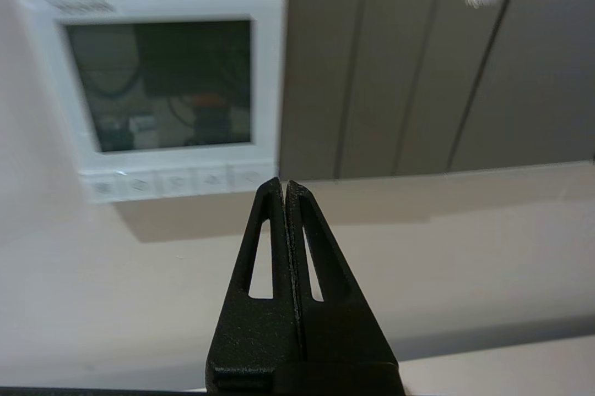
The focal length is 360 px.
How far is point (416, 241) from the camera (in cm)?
24.1
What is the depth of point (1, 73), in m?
0.14
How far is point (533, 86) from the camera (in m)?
0.16
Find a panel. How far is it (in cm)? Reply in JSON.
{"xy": [160, 164], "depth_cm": 15.8}
